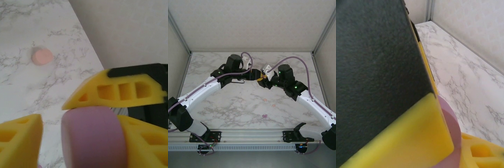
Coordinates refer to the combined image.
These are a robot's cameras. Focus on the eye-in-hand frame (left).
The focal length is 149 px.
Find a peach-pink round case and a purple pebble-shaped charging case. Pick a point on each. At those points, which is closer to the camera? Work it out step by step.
Peach-pink round case: at (42, 56), depth ≈ 40.2 cm
Purple pebble-shaped charging case: at (92, 137), depth ≈ 6.5 cm
Compare the depths: 6.5 < 40.2
Answer: purple pebble-shaped charging case
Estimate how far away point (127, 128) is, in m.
0.07
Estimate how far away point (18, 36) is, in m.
0.40
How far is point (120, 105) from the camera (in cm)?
9.3
